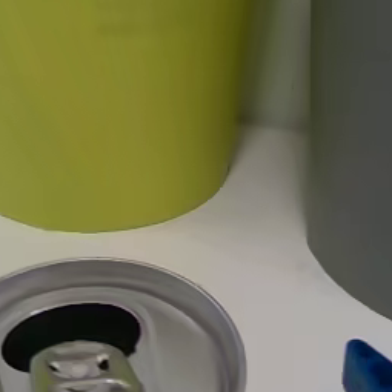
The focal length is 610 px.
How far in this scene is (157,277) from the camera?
115 mm

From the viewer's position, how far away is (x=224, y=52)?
29.8cm

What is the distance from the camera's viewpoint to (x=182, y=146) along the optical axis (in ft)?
1.001

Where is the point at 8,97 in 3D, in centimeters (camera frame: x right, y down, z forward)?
(-8.7, -4.6, 27.7)

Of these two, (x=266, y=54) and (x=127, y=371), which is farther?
(x=266, y=54)

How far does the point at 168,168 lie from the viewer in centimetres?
30.7

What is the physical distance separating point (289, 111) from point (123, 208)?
0.173 m

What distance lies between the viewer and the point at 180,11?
0.860 ft

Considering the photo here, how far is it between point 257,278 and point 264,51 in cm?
19.0

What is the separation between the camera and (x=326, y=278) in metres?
0.284

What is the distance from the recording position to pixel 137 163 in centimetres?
29.7

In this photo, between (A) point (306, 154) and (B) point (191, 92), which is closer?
(B) point (191, 92)

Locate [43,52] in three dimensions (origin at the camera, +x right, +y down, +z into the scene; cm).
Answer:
(-6.6, -6.2, 26.0)

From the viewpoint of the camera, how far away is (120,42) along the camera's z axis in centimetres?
26.0

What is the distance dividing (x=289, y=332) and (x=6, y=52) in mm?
172

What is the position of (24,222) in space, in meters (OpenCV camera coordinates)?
(-0.092, 0.014, 0.318)

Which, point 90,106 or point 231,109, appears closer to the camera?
point 90,106

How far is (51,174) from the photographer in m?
0.296

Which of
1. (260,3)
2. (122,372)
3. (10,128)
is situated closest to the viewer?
(122,372)

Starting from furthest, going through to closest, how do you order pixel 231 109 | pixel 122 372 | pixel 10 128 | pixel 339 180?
pixel 231 109
pixel 10 128
pixel 339 180
pixel 122 372

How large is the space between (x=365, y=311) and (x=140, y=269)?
0.174 meters

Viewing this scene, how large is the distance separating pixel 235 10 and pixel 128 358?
22.7 centimetres

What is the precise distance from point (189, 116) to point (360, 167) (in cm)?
9.3
